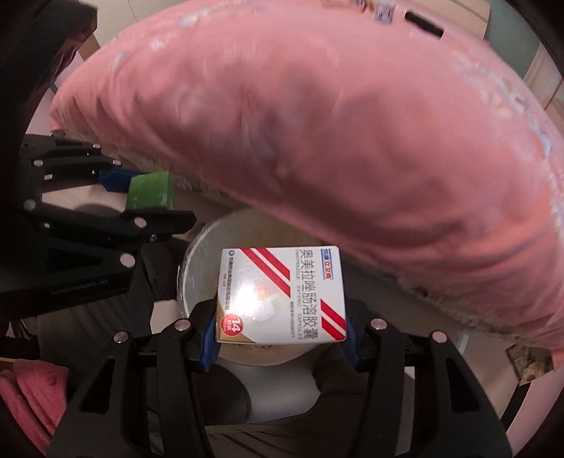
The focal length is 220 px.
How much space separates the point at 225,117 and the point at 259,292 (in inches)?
5.90

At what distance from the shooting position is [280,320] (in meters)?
0.081

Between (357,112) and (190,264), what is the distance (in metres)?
0.312

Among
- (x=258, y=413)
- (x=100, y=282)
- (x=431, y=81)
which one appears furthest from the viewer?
(x=258, y=413)

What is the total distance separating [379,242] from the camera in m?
0.183

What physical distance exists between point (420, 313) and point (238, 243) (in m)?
0.568

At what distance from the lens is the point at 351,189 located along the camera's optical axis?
0.524 ft

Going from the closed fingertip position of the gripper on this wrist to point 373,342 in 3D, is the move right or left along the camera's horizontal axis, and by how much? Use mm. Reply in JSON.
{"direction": "right", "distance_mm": 35}

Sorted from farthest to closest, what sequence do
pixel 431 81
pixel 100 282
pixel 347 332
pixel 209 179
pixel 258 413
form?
pixel 258 413
pixel 209 179
pixel 431 81
pixel 347 332
pixel 100 282

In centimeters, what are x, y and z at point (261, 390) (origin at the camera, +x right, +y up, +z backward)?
(-5.1, -45.1, -48.7)

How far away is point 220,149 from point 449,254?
0.741ft

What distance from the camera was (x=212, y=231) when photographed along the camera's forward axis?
350 millimetres

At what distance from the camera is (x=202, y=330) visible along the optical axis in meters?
0.076

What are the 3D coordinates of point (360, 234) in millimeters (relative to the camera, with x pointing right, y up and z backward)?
(74, -4, -191)

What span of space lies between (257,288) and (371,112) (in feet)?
0.429

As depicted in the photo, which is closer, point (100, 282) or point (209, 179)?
point (100, 282)

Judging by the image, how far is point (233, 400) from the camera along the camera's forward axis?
1.322ft

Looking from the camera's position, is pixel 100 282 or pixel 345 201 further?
pixel 345 201

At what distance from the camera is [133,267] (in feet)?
0.235

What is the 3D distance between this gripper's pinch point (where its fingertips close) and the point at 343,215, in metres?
0.092

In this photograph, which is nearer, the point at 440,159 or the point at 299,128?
the point at 440,159

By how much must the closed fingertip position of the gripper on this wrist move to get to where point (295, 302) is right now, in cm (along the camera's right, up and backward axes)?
(0.6, 0.7, 4.4)

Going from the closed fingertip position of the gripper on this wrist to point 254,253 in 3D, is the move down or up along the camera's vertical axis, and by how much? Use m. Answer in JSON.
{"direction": "up", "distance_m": 0.026}

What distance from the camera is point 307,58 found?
0.124m

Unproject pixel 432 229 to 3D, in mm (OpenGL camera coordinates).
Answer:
(119, 1, -139)

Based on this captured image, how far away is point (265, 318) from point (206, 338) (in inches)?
0.99

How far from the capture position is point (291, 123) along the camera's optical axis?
0.148m
